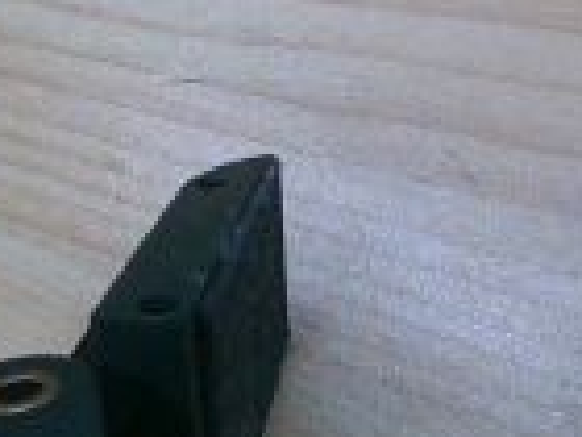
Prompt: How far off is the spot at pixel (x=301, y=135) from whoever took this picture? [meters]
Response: Maybe 0.123 m.

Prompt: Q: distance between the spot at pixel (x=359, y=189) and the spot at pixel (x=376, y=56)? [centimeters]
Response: It's about 2.2 cm.

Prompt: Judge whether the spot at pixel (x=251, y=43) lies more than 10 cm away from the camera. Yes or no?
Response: Yes

